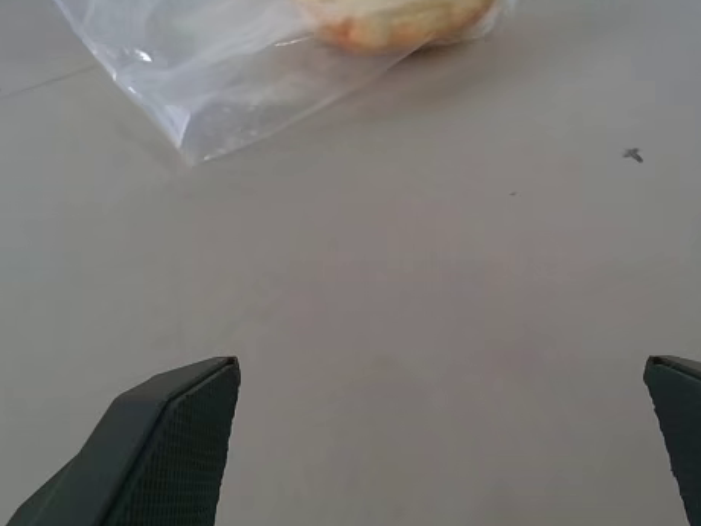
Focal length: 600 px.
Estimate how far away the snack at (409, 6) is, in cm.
25.4
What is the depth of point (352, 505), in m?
0.133
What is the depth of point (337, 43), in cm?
24.9
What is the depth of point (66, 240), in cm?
20.1
